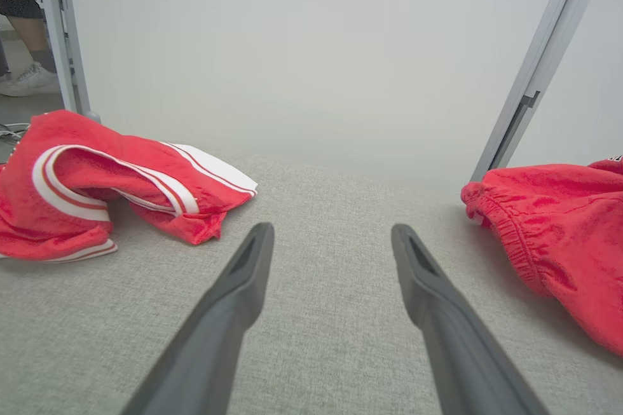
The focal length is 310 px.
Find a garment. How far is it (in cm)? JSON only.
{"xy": [20, 208], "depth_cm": 19.5}
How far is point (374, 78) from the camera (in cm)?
65.9
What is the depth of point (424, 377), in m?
0.195
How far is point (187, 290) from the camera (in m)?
0.219
